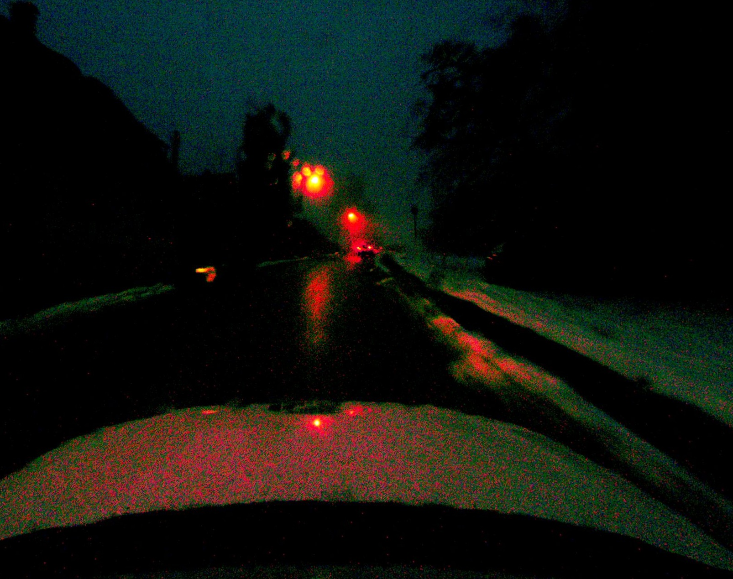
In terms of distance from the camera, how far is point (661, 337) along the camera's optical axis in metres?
5.90

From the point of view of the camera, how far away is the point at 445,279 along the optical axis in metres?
13.3

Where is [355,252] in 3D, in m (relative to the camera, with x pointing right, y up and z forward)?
(-1.42, 4.00, 47.19)

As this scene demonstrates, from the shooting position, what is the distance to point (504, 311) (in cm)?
809

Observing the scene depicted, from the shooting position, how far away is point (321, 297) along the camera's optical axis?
1122cm

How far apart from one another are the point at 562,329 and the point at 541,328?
41cm

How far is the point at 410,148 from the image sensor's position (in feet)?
42.4

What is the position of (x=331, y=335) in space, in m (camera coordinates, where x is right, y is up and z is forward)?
(-0.60, -0.69, 7.15)

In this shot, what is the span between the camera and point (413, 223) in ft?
56.8

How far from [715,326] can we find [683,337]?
157cm

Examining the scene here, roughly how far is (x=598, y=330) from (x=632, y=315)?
1.83 meters

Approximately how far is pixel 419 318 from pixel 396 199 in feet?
32.9

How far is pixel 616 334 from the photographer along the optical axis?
612cm

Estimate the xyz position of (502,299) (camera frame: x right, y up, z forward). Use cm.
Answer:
(252, -14, 911)

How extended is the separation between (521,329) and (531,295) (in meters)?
2.99

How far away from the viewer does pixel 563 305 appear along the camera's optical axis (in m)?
8.30

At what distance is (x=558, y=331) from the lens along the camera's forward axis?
21.1 feet
